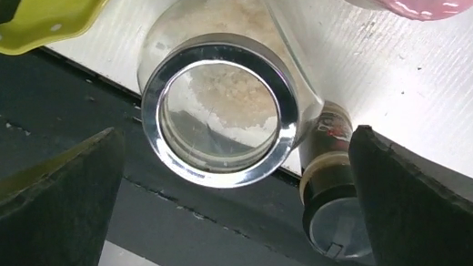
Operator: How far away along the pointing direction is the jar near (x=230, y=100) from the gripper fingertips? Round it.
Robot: 2 cm ahead.
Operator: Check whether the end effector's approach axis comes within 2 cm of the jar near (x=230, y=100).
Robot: yes
